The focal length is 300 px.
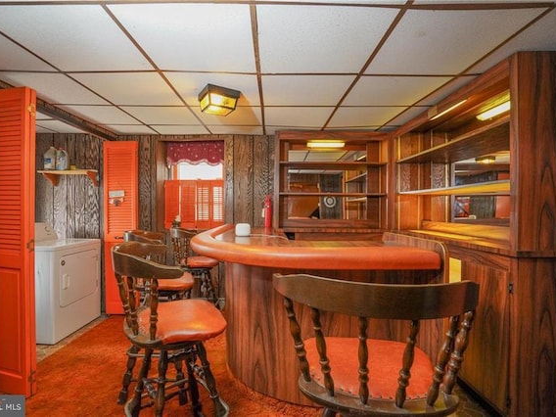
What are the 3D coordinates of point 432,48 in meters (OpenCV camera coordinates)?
(0.88, -0.91, 1.73)

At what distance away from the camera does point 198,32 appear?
1515 mm

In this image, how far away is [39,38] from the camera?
1567 mm

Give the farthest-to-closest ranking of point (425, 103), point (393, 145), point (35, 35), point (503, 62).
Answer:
point (393, 145)
point (425, 103)
point (503, 62)
point (35, 35)

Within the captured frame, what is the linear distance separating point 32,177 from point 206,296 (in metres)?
1.95

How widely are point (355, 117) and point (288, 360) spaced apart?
7.80 feet

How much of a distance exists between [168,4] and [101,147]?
2.89 metres

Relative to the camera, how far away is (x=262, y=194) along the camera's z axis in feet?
12.7

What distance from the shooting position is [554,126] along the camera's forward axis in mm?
1713

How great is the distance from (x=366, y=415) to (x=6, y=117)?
266 cm

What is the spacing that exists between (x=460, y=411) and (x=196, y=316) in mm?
1804

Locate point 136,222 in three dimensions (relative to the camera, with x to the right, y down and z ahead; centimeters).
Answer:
(-166, 17, 346)

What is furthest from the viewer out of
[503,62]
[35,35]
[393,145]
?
[393,145]

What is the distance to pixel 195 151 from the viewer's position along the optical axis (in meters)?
3.99

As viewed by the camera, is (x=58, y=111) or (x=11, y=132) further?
(x=58, y=111)

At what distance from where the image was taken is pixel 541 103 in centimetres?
171

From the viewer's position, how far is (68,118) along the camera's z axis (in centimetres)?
284

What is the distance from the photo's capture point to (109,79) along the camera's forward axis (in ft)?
6.95

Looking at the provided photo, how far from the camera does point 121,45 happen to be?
1641 millimetres

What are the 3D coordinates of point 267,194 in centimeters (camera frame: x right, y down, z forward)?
(-14, -18, 386)

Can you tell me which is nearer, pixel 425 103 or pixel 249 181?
pixel 425 103

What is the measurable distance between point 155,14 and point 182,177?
3.22 m

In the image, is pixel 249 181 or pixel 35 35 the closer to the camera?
pixel 35 35
